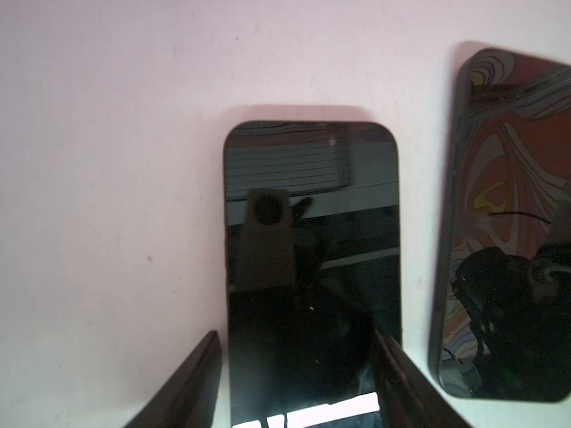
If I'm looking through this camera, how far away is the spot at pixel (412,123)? 106 millimeters
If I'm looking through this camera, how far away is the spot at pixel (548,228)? 105 millimeters
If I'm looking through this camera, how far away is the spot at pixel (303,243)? 92 millimeters
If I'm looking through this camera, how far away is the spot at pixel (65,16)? 95 millimeters
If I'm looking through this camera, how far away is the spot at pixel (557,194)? 105 millimeters
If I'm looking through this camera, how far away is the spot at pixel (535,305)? 106 millimeters
